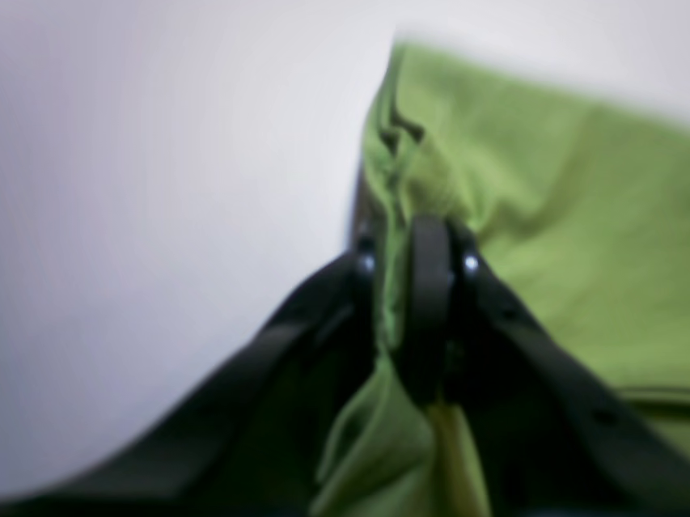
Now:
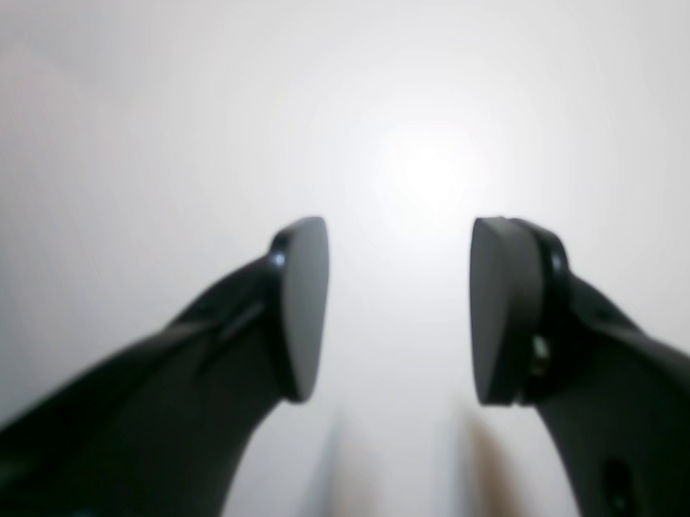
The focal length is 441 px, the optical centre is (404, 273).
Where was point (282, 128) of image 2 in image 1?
[364, 65]
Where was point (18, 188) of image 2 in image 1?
[0, 69]
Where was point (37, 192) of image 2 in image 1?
[27, 79]
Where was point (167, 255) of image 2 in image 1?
[197, 192]
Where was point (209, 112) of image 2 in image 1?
[272, 26]
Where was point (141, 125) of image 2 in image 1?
[182, 24]
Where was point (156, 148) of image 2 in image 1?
[198, 56]
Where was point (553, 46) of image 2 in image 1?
[685, 40]
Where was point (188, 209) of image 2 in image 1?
[232, 139]
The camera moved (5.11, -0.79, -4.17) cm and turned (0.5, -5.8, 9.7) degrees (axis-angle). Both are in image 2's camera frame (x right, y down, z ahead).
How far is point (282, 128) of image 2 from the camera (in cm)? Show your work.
Match in image 1: (364, 65)
Lens distortion: small
With the camera's turn undone = (364, 65) rotated by (-0.5, 5.8, -9.7) degrees = (375, 77)
Shift in x = 375 - 282 = 93 px
Pixels from centre = 375 - 404 = -29 px
Depth = (focal length × move right - pixels from centre × move ahead) / shift = (441 × 5.11 - (-29) × (-4.17)) / 93 = (2253.51 - 120.93) / 93 = 2132.58 / 93 = 22.9 cm
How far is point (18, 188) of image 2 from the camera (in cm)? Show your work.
Match in image 1: (0, 69)
Lens distortion: too large to triangulate
Estimated depth ≈ 23.2 cm
